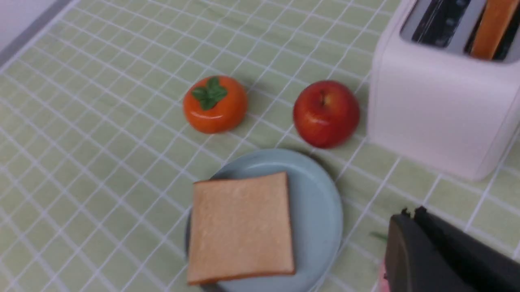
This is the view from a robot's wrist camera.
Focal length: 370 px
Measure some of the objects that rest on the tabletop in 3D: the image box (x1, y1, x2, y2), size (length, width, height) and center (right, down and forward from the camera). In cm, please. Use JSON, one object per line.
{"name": "red apple", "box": [293, 80, 360, 148], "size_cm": [7.4, 6.5, 7.3], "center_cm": [8.3, -2.7, 44.7]}
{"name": "orange tomato", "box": [183, 75, 247, 134], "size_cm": [8.3, 7.3, 6.0], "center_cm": [-5.6, -4.8, 51.9]}

